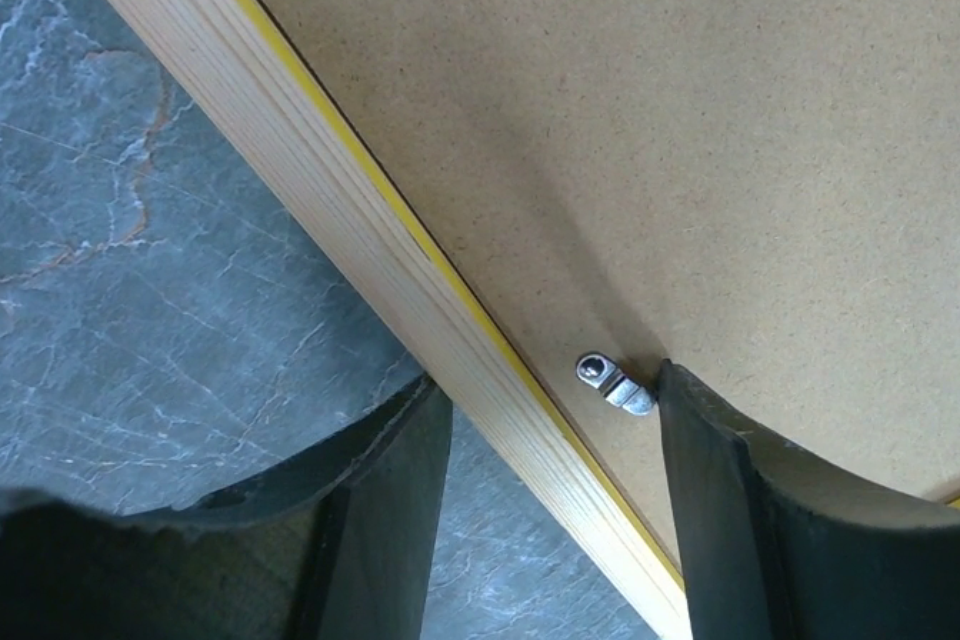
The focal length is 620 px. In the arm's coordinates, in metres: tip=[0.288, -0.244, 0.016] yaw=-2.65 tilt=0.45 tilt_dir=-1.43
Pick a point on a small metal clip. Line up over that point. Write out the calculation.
Small metal clip: at (597, 372)
Where the gripper would land: (555, 378)
Gap right in the picture ≈ 0.009 m
Gap up in the picture ≈ 0.001 m
Picture right, in the arm's axes = (cos(yaw), sin(yaw)) = (cos(-2.65), sin(-2.65)) = (-0.882, -0.472)
Picture up, in the arm's axes = (-sin(yaw), cos(yaw)) = (0.472, -0.882)
Move = gap right × picture right + gap up × picture up = 0.009 × (-0.882, -0.472) + 0.001 × (0.472, -0.882) = (-0.007, -0.005) m
New position = tip + move = (0.288, -0.244) + (-0.007, -0.005) = (0.281, -0.249) m
Length of the move = √((-0.007)² + (-0.005)²) = 0.009 m
Lined up before the move (within 0.02 m)? 0.009 < 0.02, so yes
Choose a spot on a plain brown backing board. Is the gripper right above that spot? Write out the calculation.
Plain brown backing board: at (779, 172)
Where the gripper would land: (555, 378)
Gap right in the picture ≈ 0.048 m
Gap up in the picture ≈ 0.049 m
Picture right, in the arm's axes = (cos(yaw), sin(yaw)) = (cos(-2.65), sin(-2.65)) = (-0.882, -0.472)
Picture up, in the arm's axes = (-sin(yaw), cos(yaw)) = (0.472, -0.882)
Move = gap right × picture right + gap up × picture up = 0.048 × (-0.882, -0.472) + 0.049 × (0.472, -0.882) = (-0.019, -0.066) m
New position = tip + move = (0.288, -0.244) + (-0.019, -0.066) = (0.269, -0.310) m
Length of the move = √((-0.019)² + (-0.066)²) = 0.069 m
Lined up (within 0.02 m)? 0.069 ≥ 0.02, so no
